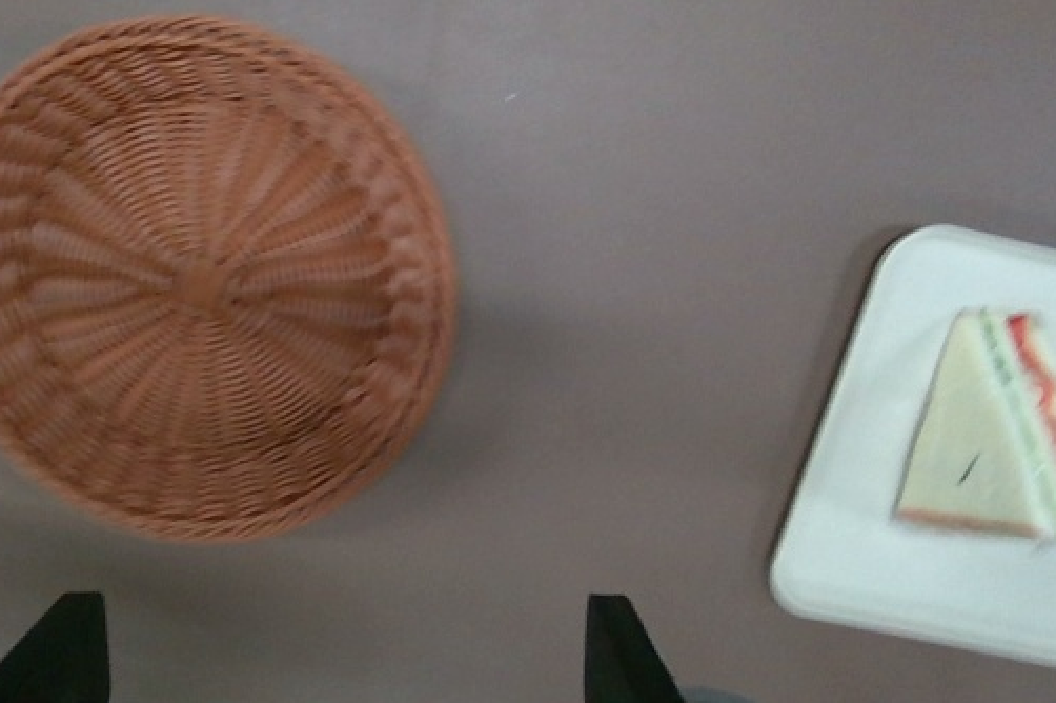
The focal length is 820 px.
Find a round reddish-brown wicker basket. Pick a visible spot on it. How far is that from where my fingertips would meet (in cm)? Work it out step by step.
Where the fingertips would meet: at (353, 607), depth ≈ 16.3 cm
Round reddish-brown wicker basket: at (190, 266), depth ≈ 48.3 cm
Forward = object depth − fingertip depth = 48.3 − 16.3 = 32.0 cm
Right of the fingertips ≈ -12.0 cm
Down from the fingertips ≈ -9.9 cm
Total distance = √(forward² + right² + down²) = √(32.0² + (-12.0)² + (-9.9)²) = 35.6 cm
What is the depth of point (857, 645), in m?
0.561
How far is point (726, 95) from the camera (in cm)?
47.5
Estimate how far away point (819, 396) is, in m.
0.519
